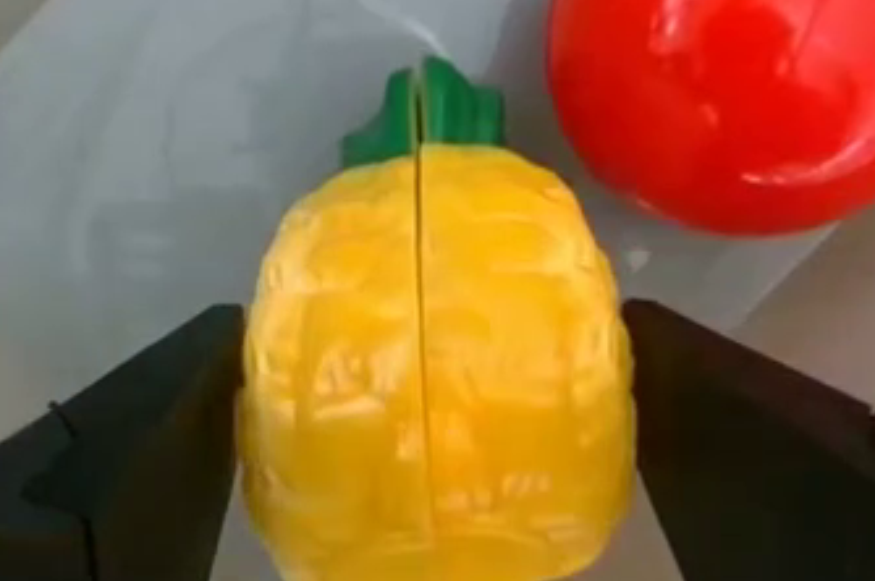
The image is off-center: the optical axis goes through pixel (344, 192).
**Question:** position of the red ball wrt camera, x right, y forward, z up, units centimeters?
**Answer:** [4.9, 10.0, 1.9]

**Question:** Estimate the toy pineapple's position minus the fingertip point, component-wise along the camera axes x right, y forward, z up, in centimeters.
**Answer:** [-0.3, -2.3, 0.0]

